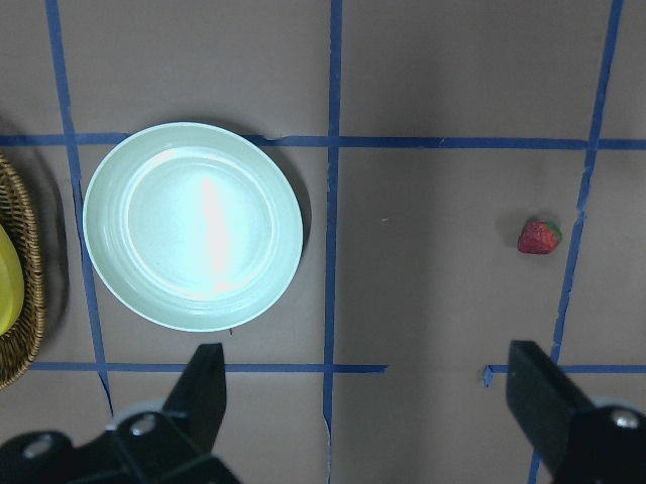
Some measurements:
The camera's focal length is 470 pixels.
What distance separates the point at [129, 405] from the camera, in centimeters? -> Approximately 51 cm
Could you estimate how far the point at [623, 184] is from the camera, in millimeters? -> Approximately 446 mm
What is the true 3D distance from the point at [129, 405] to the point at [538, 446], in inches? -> Approximately 19 in
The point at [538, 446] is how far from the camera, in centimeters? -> Approximately 12 cm
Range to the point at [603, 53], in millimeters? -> Approximately 412 mm
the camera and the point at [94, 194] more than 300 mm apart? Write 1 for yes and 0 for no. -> 1
